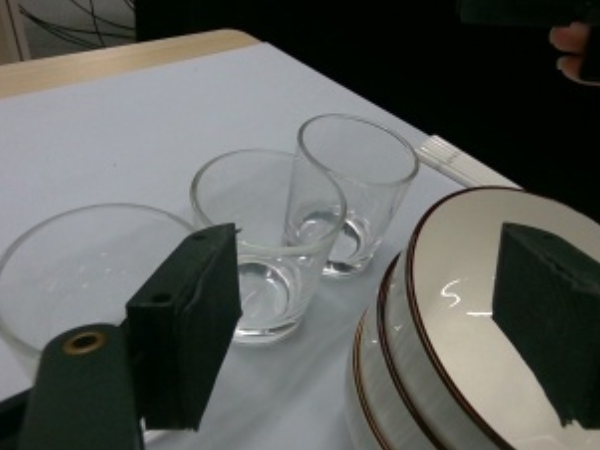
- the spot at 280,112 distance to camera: 0.436 meters
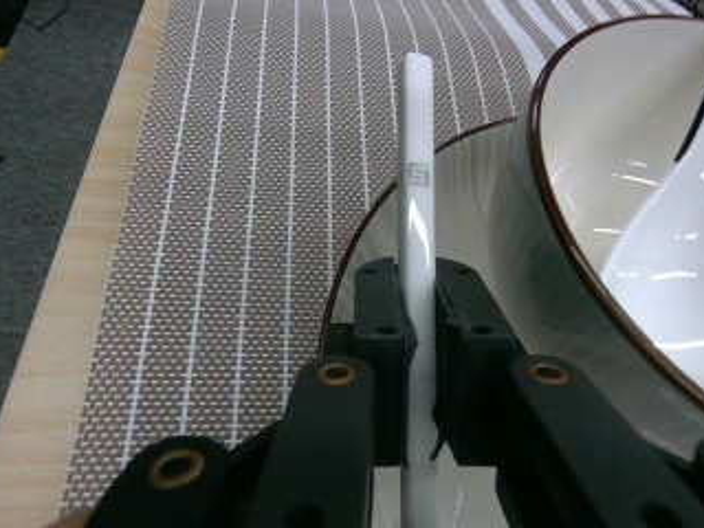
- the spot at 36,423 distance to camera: 0.137 meters
